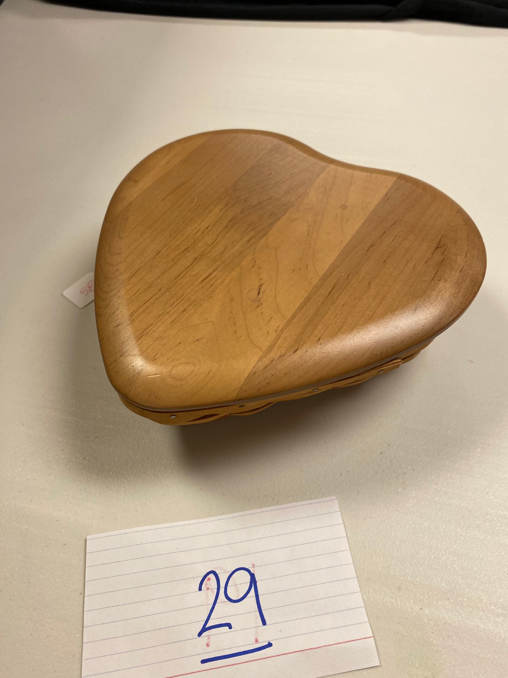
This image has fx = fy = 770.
Operator: What's the depth of the heart-shaped wooden lid @ (x=271, y=271) in this frame, in cm? Digits only.
Robot: 42.6
Operator: What is the length of the heart-shaped wooden lid @ (x=271, y=271) at its widest or tallest, whichever is longer, in cm? Digits only.
Robot: 21.5
